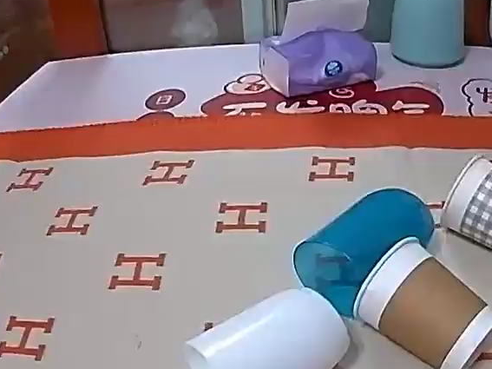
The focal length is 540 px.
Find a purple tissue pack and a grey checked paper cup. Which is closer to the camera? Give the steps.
Purple tissue pack: at (313, 60), depth ≈ 66.9 cm
Grey checked paper cup: at (487, 208), depth ≈ 41.9 cm
Compare the depths: 41.9 < 66.9
Closer to the camera: grey checked paper cup
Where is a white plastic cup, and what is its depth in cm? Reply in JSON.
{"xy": [285, 342], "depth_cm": 32.1}
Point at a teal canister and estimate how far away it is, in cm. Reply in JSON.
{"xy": [429, 1], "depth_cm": 69.2}
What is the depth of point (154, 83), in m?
0.735
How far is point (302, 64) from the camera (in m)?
0.664
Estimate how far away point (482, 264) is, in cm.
44.2
